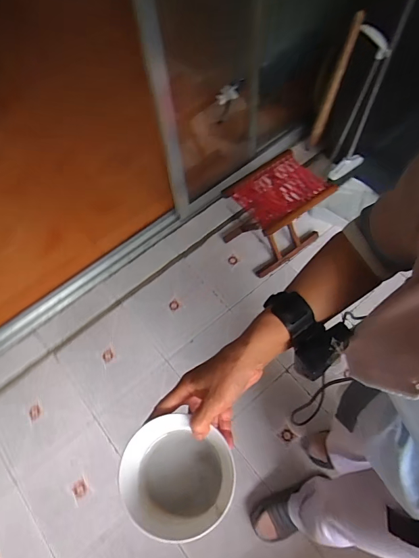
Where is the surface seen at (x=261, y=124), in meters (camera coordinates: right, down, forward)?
(0.232, -0.694, 1.731)

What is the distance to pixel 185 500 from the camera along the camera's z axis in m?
0.41

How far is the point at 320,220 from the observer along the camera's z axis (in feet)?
5.19

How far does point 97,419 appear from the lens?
4.223 feet

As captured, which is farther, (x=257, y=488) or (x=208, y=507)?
(x=257, y=488)

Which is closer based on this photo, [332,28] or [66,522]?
[66,522]

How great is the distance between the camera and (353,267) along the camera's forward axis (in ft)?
1.49

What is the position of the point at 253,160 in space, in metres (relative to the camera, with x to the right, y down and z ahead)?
(0.192, -0.516, 1.675)

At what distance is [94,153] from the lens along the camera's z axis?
5.725ft

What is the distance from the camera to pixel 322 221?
62.43 inches

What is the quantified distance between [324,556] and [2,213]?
170.2cm

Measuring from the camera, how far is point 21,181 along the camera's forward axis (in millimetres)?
1688

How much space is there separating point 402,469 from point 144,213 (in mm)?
1336

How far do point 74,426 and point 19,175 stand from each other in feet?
3.62

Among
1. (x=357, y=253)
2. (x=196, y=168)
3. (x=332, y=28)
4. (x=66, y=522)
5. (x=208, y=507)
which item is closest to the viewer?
(x=208, y=507)

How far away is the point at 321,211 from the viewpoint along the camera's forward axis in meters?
1.57

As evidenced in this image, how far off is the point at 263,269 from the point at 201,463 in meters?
1.11

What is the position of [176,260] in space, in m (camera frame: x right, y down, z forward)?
(-0.129, -0.073, 1.521)

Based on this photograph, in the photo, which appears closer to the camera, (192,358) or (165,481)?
(165,481)

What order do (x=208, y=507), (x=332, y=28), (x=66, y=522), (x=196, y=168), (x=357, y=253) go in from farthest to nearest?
(x=196, y=168)
(x=332, y=28)
(x=66, y=522)
(x=357, y=253)
(x=208, y=507)

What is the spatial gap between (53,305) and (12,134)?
0.89 metres

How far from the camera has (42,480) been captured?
1.20m

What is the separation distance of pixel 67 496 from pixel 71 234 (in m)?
0.94
